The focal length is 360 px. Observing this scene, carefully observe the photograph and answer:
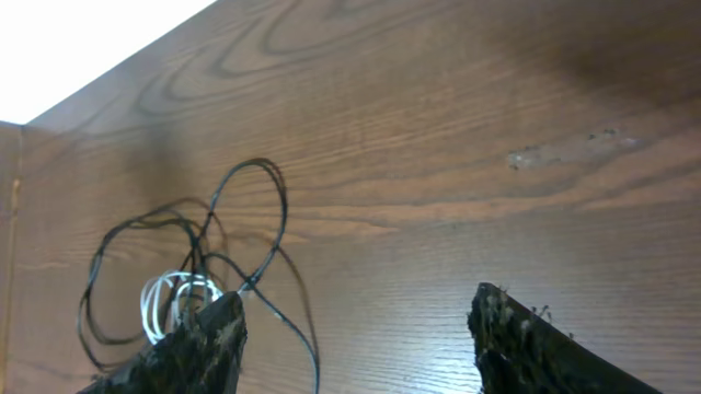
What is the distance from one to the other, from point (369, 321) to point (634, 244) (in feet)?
0.703

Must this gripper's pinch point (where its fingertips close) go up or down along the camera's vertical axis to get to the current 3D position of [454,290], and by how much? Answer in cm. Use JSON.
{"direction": "down", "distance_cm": 4.4}

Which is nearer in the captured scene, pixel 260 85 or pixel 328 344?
pixel 328 344

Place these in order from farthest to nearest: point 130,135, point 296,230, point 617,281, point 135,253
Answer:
point 130,135, point 135,253, point 296,230, point 617,281

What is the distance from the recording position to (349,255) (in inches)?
13.76

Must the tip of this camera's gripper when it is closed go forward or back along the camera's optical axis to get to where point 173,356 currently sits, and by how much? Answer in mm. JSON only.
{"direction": "back", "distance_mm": 32}

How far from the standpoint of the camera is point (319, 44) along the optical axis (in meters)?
0.396

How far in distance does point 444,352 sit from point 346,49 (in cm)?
30.7

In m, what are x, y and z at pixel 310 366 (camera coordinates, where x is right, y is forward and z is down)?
(-0.037, 0.362, 0.175)

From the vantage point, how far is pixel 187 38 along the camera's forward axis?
53.1 cm

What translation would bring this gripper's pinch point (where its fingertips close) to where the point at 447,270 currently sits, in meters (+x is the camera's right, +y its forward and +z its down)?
(0.085, 0.205, 0.029)

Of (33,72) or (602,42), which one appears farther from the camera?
(33,72)

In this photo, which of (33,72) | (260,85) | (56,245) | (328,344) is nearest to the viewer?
(328,344)

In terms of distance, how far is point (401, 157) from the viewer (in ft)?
1.086

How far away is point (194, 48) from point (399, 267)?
0.437m

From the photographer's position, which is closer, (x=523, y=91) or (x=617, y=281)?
(x=617, y=281)

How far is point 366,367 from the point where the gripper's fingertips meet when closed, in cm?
26.6

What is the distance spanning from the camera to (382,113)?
0.346m

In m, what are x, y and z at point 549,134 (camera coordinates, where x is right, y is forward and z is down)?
(0.154, 0.269, -0.047)

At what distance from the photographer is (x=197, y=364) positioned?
0.235 ft

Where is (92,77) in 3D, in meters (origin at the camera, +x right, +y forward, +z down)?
(-0.494, 0.683, -0.229)

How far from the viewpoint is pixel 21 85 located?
701 mm

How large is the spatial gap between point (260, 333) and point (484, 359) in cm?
36.0

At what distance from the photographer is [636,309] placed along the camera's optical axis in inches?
9.14

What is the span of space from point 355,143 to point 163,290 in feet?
1.177

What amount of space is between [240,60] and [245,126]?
9.2cm

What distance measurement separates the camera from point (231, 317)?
0.291 feet
